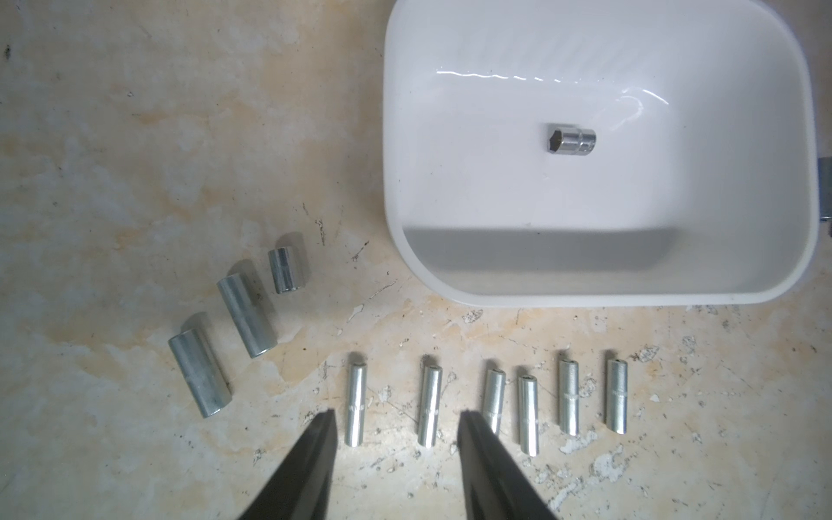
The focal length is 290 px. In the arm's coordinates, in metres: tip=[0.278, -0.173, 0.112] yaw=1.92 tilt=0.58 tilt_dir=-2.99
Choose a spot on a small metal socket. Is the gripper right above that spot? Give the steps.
Small metal socket: at (431, 378)
Where the gripper would land: (386, 357)
Gap right in the picture: about 0.030 m
Gap up in the picture: about -0.012 m
Picture right, in the arm's axes = (cos(yaw), sin(yaw)) = (cos(1.92), sin(1.92)) = (-0.342, 0.940)
Picture up, in the arm's axes = (-sin(yaw), cos(yaw)) = (-0.940, -0.342)
Move = gap right * picture right + gap up * picture up = 0.030 * (-0.342, 0.940) + (-0.012) * (-0.940, -0.342) = (0.001, 0.032) m
Target = tip + move = (0.278, -0.173) + (0.001, 0.032) = (0.279, -0.141) m
Length of the move = sqrt(0.001^2 + 0.032^2) = 0.032 m
Lined up (within 0.02 m)? 0.032 >= 0.02, so no
